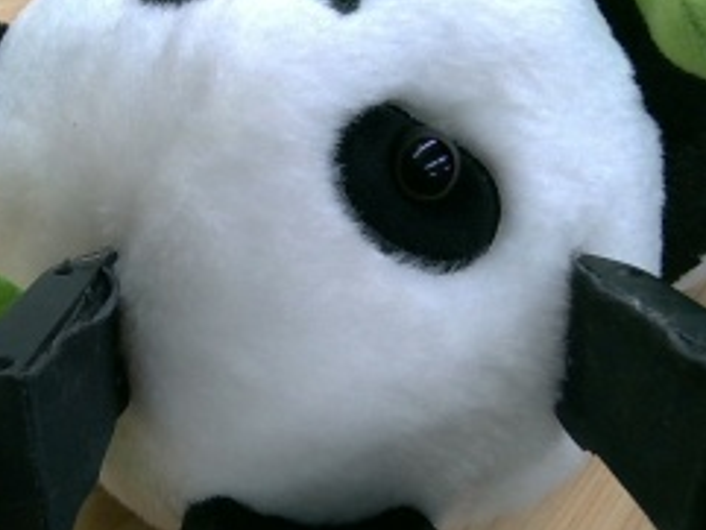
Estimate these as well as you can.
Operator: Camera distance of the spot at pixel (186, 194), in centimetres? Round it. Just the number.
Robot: 9
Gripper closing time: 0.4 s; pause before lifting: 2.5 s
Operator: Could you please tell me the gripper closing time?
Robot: 0.4 s
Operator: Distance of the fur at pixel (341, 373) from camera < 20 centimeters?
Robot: yep
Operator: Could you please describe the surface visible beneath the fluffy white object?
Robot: It is a light brown wooden-looking surface.
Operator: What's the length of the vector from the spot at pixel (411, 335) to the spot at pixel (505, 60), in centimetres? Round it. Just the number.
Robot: 4
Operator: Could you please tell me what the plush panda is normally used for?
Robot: Playing and cuddling
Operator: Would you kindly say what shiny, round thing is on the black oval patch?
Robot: A dark eye
